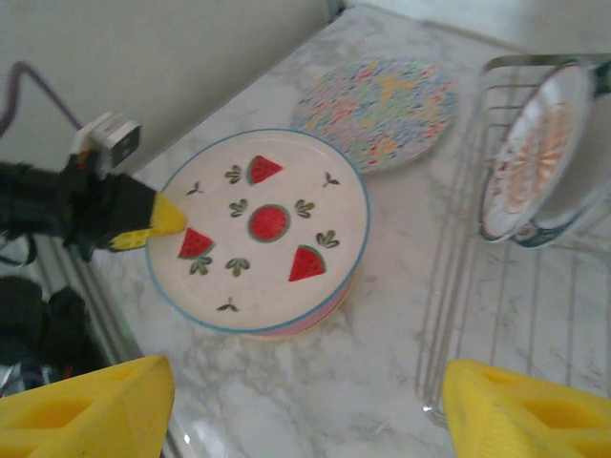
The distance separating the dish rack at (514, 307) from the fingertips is 37 cm.
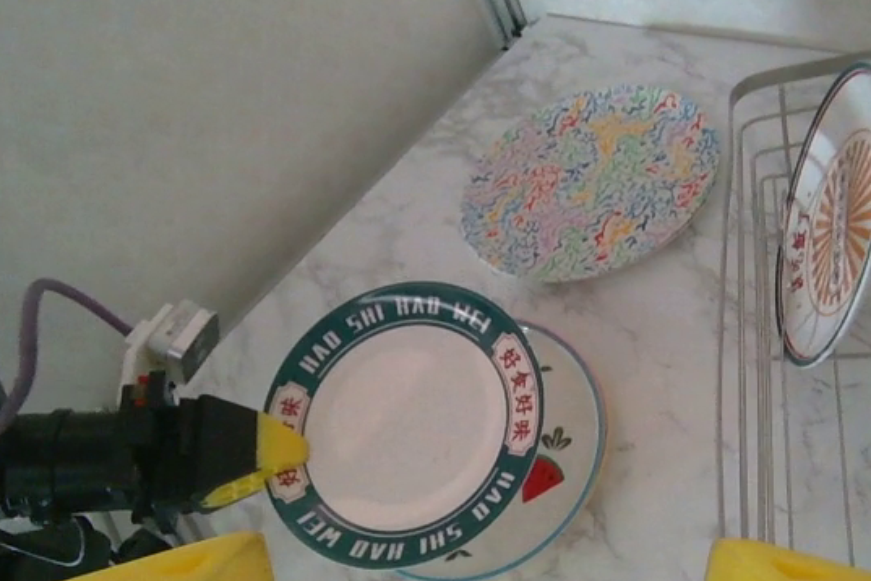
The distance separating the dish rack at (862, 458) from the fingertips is 38 cm.
